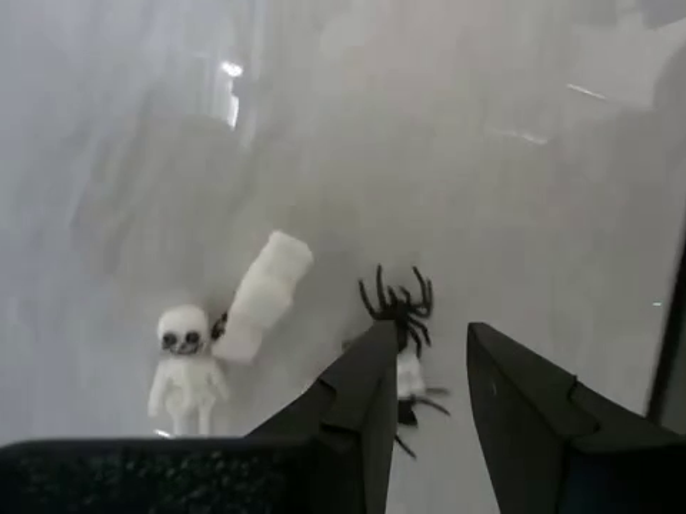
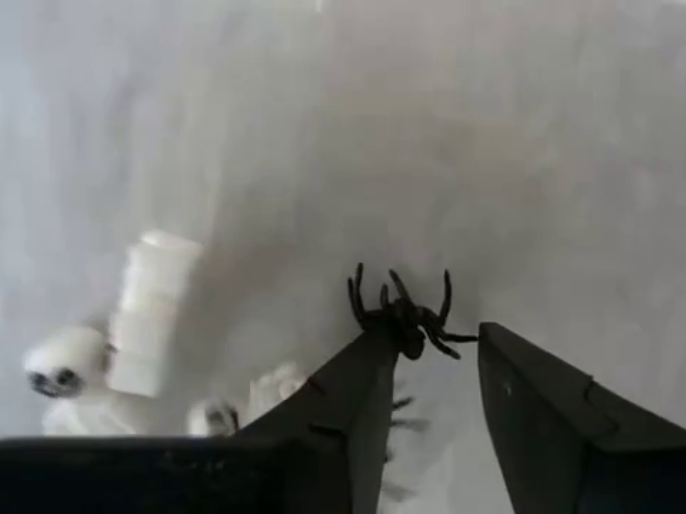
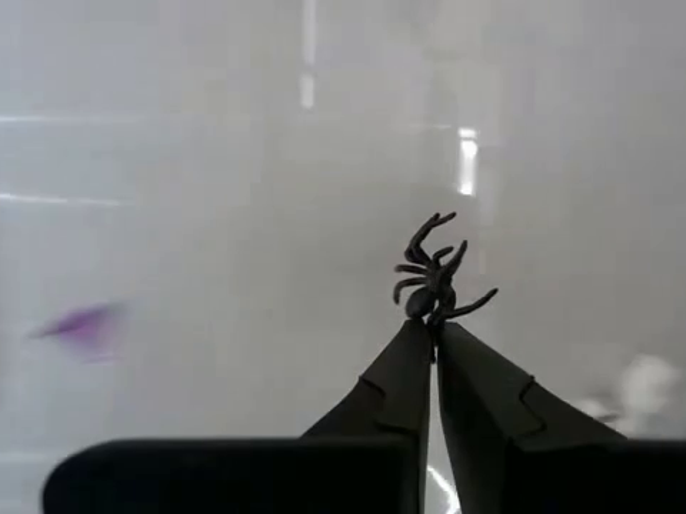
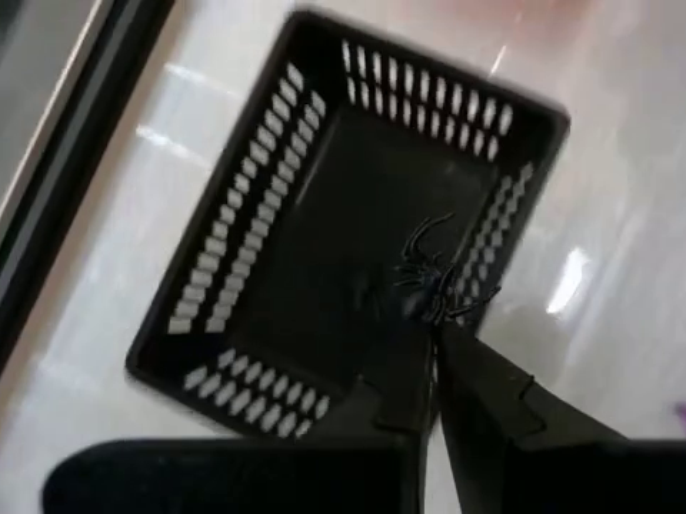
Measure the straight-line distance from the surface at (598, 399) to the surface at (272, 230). 167 mm
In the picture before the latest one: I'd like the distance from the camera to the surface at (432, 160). 185 mm
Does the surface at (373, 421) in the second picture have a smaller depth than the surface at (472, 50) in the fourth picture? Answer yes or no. yes
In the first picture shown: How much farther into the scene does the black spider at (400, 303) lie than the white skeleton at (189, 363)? 23 mm
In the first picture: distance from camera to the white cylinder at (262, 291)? 118 mm
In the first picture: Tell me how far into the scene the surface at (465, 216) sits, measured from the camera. 145 mm
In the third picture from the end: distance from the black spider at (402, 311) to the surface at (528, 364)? 25 mm
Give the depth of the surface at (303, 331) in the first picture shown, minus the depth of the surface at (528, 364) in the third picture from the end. 53 mm
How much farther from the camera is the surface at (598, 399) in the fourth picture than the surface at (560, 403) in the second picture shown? 132 mm
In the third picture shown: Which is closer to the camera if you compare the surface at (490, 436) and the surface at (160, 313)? the surface at (490, 436)
